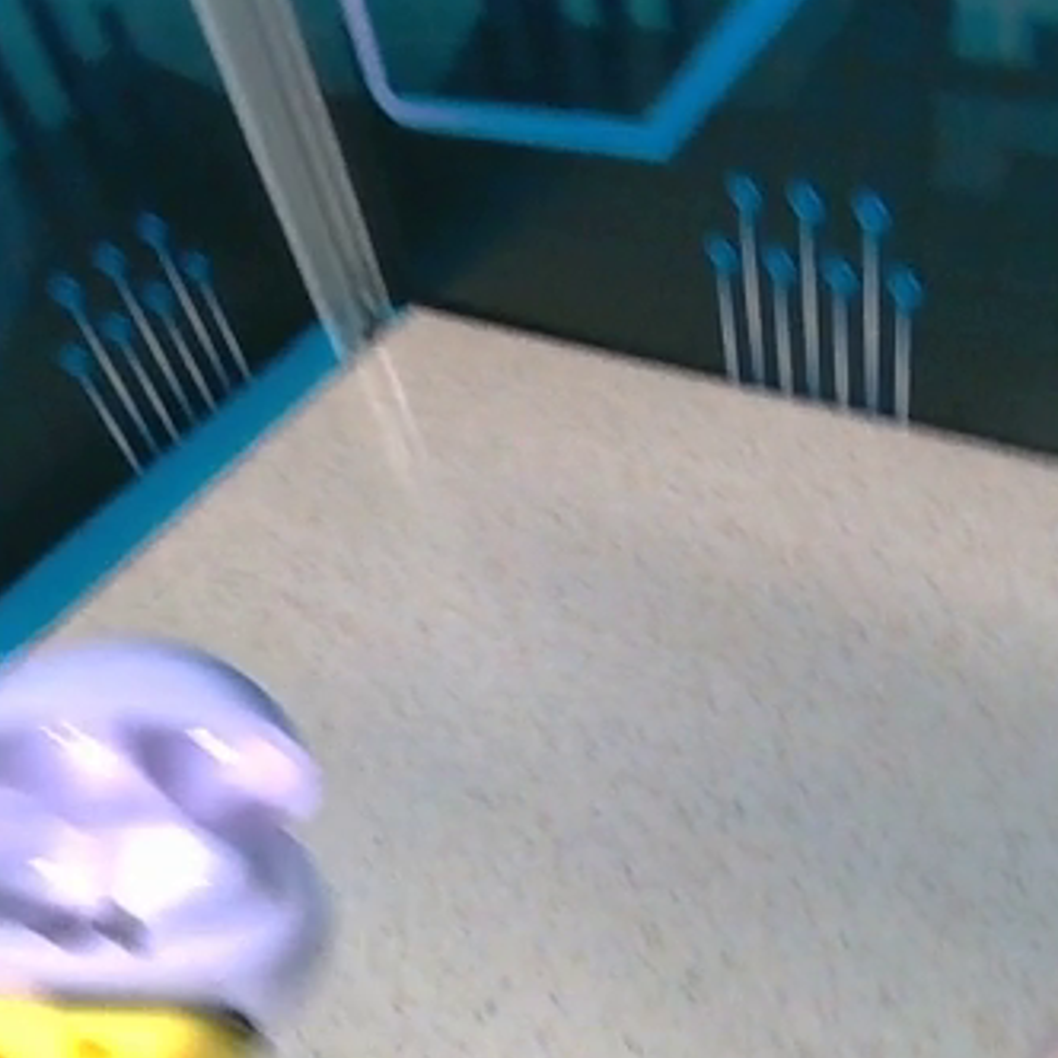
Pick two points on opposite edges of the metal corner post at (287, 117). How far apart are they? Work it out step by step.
True size ≈ 5.5 cm
Edges: (247, 134), (324, 103)
Size in the image = √((324 - 247)² + (134 - 103)²) = 83 px
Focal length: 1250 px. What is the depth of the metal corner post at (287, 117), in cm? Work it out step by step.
Depth = focal length × true size / size in the image = 1250 × 5.5 / 83 = 82.8 cm
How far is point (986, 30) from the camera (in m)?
0.533
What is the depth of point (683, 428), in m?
0.749
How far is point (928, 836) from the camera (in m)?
0.530
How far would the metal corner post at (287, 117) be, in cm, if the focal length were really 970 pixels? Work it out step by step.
Depth = focal length × true size / size in the image = 970 × 5.5 / 83 = 64.3 cm
